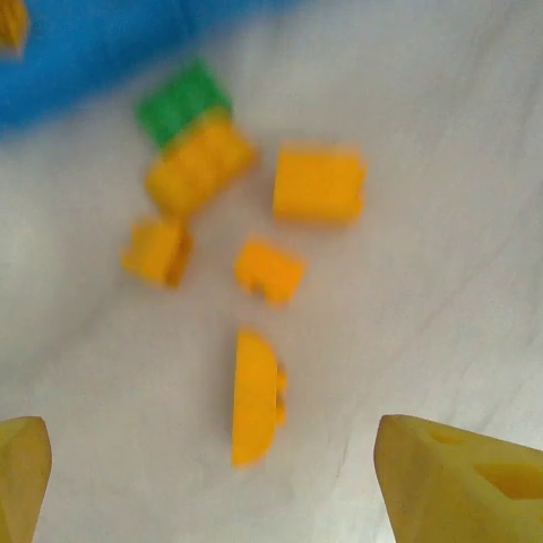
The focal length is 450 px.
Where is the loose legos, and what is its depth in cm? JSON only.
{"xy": [318, 184], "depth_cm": 21.2}
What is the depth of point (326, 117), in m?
0.25
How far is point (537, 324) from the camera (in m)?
0.22
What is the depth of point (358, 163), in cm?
20.9
